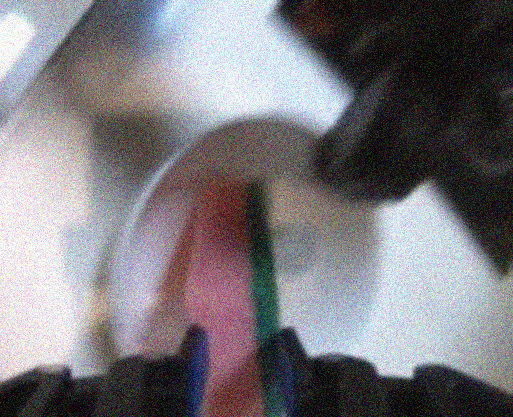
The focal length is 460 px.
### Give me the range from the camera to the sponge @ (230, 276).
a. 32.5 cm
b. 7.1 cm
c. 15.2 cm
c. 15.2 cm

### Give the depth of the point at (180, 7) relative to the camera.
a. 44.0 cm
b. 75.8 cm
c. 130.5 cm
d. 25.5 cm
d. 25.5 cm

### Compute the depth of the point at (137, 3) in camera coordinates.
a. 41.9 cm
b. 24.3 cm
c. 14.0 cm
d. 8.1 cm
b. 24.3 cm

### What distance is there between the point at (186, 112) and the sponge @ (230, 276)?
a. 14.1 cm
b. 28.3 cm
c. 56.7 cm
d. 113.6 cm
a. 14.1 cm

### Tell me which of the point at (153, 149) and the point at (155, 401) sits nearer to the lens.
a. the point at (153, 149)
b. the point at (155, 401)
b. the point at (155, 401)

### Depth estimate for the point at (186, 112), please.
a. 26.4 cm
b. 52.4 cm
a. 26.4 cm

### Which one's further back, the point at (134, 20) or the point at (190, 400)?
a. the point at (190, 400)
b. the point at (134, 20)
b. the point at (134, 20)

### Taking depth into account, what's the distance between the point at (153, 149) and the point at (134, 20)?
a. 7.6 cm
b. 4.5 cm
a. 7.6 cm

